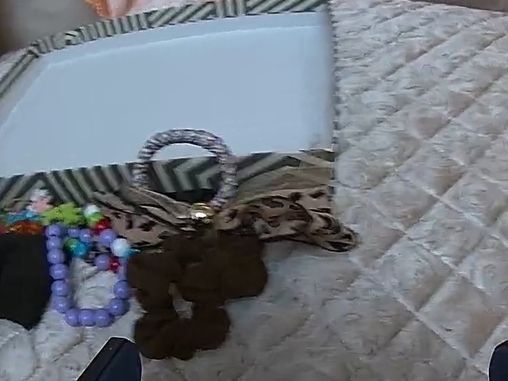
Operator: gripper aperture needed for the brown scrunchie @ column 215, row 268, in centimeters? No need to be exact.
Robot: roughly 6 centimeters
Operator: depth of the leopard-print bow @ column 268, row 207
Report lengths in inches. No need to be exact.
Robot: roughly 8 inches
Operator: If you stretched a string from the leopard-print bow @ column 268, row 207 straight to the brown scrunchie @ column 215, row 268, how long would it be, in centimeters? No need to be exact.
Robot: roughly 4 centimeters
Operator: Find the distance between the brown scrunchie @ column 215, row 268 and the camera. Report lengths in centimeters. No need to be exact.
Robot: roughly 19 centimeters
